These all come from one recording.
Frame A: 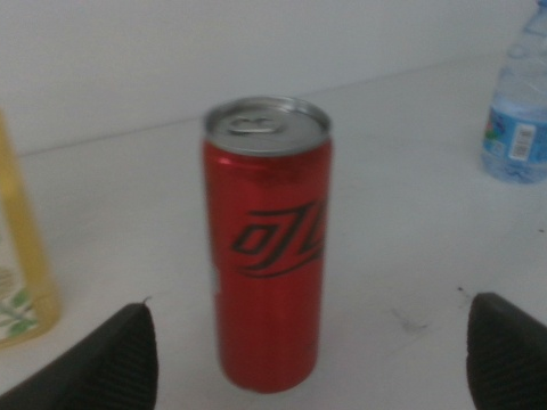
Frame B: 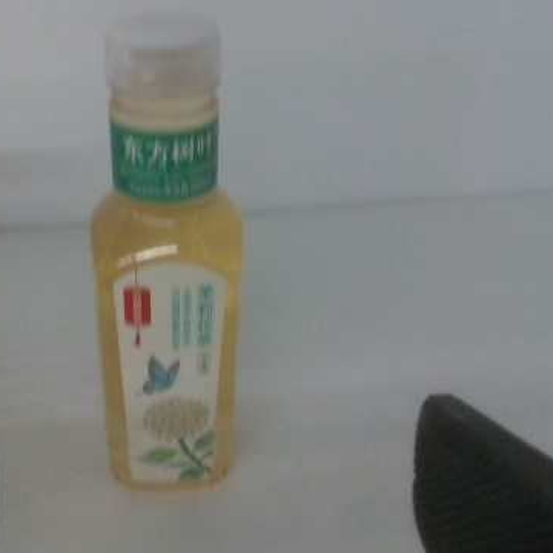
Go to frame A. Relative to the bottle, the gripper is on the left.
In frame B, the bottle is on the left.
